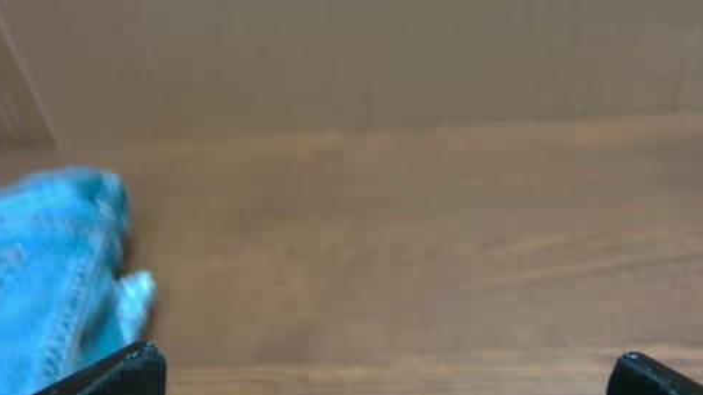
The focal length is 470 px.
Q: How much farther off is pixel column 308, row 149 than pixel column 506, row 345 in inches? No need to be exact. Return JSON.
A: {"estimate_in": 11}
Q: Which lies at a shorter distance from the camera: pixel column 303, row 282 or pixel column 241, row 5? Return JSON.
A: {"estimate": "pixel column 303, row 282"}
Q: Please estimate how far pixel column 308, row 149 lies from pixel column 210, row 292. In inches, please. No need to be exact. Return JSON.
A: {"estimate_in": 10}
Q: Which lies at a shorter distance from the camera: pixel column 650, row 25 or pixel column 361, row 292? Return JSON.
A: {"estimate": "pixel column 361, row 292"}
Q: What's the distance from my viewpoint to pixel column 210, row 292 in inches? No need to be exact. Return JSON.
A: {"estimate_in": 15}
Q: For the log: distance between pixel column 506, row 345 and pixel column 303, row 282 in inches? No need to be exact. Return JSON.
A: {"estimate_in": 6}
